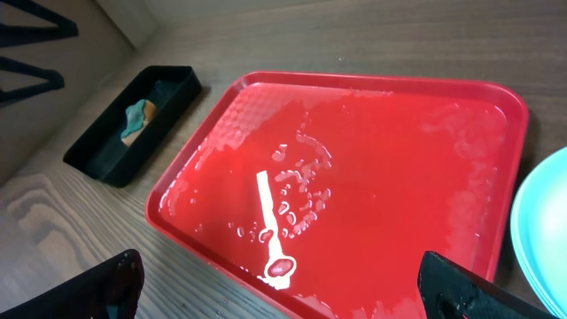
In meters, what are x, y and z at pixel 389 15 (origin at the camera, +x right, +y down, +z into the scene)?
(0.177, -0.233, 0.465)

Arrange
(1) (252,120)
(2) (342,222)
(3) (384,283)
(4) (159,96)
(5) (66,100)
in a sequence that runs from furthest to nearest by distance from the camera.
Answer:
(5) (66,100), (4) (159,96), (1) (252,120), (2) (342,222), (3) (384,283)

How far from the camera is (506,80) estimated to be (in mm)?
314

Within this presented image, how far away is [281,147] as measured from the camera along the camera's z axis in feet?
1.27

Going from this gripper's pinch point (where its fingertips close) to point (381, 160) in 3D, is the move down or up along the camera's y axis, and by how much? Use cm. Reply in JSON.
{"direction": "up", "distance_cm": 3.2}

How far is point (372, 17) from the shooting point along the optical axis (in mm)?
481

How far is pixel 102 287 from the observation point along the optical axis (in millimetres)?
74

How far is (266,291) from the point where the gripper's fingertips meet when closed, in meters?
0.20

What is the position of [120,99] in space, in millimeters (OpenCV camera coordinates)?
(-343, -126, 612)

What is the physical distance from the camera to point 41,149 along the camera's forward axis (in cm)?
72.6

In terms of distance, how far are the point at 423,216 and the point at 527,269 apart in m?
0.08

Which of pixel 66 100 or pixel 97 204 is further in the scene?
pixel 66 100

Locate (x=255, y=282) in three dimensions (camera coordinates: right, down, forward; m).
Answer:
(-0.026, 0.125, 0.291)

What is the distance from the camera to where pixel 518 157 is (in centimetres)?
24.8

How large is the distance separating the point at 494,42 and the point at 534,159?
0.17m

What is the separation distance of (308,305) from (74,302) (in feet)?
0.77

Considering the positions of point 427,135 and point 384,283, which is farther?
point 427,135

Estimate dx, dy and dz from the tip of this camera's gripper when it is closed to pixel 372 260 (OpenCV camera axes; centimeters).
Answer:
(8.4, 5.8, 16.7)

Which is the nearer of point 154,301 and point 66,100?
point 154,301

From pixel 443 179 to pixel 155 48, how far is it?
81.4 centimetres

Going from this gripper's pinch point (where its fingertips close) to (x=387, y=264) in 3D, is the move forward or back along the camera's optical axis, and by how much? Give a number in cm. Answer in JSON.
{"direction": "forward", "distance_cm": 16.0}

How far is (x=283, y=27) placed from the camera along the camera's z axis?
0.58m

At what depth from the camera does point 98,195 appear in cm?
50.1

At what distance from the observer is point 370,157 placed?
1.065ft

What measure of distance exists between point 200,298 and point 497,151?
1.103 feet

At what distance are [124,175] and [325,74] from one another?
360 millimetres

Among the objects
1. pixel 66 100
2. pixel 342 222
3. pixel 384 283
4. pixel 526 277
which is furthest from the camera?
pixel 66 100
